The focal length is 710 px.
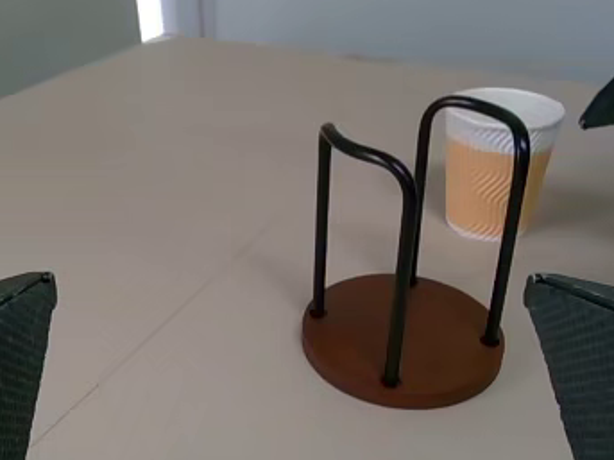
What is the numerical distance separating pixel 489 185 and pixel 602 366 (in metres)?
0.361

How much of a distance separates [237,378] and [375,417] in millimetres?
68

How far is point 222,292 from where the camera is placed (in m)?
0.401

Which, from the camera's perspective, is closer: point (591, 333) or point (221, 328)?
point (591, 333)

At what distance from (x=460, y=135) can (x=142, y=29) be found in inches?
25.36

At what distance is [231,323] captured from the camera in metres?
0.376

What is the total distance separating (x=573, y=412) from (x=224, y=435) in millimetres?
231

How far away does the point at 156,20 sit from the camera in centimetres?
98.0

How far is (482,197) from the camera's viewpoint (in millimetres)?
446

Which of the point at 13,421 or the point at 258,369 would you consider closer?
the point at 13,421

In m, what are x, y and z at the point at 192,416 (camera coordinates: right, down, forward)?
(-0.053, 0.085, 0.317)

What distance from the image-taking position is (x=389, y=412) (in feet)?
1.054

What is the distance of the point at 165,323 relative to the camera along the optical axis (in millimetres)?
375

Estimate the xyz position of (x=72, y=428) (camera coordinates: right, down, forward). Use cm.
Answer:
(-10.7, 9.1, 30.9)

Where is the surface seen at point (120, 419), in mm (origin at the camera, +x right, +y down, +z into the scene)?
(-85, 87, 314)

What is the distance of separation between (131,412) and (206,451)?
0.143 feet

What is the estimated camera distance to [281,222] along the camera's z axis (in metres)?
0.473

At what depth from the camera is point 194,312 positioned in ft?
1.258

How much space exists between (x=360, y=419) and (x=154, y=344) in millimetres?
114

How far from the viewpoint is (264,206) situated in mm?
495
